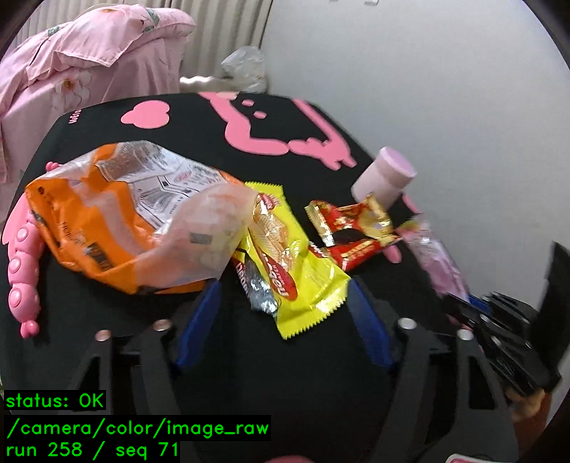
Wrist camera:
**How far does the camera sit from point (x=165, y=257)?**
3.9 inches

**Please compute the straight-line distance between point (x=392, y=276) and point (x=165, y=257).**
7.7 inches

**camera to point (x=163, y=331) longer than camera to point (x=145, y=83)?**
nope

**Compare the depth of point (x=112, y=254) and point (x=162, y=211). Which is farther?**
point (x=162, y=211)

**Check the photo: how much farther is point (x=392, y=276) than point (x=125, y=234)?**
3.4 inches

